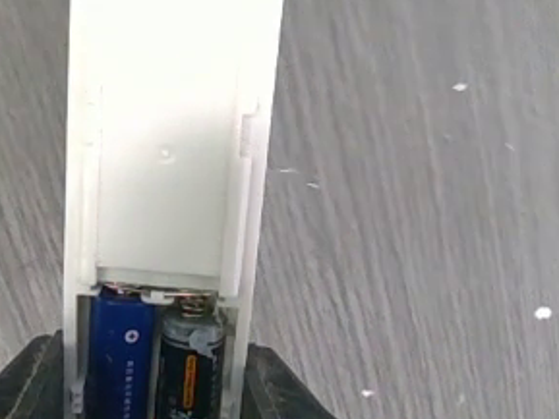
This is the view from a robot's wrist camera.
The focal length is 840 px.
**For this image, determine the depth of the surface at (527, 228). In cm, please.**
~26.6 cm

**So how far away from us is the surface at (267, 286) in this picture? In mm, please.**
~241 mm

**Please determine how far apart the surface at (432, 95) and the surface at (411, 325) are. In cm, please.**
~6.9 cm

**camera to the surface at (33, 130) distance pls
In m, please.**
~0.208 m

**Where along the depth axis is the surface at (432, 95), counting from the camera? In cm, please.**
~24.4 cm

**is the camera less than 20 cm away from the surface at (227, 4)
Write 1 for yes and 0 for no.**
1

